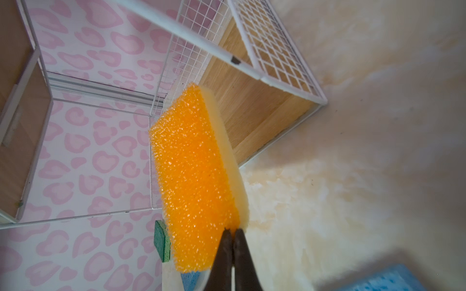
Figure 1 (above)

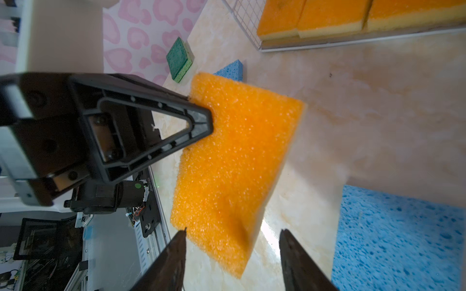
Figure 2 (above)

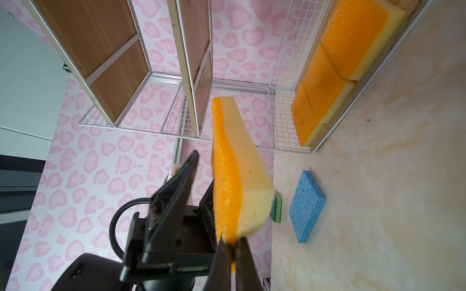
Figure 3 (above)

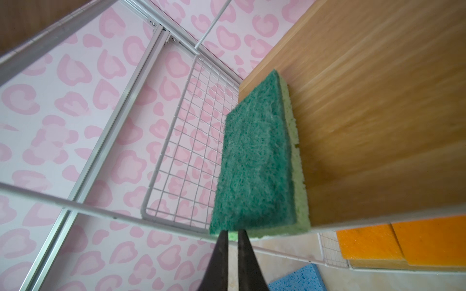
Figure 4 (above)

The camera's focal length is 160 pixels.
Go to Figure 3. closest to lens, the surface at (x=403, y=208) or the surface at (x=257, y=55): The surface at (x=403, y=208)
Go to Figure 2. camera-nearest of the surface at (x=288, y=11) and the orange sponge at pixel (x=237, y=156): The orange sponge at pixel (x=237, y=156)
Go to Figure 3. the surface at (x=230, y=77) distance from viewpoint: 728 mm
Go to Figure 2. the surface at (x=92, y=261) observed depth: 598 mm
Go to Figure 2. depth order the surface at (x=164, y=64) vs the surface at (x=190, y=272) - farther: The surface at (x=164, y=64)
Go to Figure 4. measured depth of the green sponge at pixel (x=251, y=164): 111 mm
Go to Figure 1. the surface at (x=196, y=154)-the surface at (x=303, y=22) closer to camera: The surface at (x=196, y=154)
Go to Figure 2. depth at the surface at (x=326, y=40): 208 mm
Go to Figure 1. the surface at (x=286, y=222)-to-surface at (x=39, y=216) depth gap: 281 mm
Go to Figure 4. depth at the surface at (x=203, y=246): 567 mm
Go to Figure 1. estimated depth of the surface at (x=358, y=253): 118 mm
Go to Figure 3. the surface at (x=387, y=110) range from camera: 186 mm
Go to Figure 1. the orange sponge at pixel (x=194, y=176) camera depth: 111 mm
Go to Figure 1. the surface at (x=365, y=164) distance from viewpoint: 117 mm
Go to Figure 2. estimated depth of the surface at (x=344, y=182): 177 mm
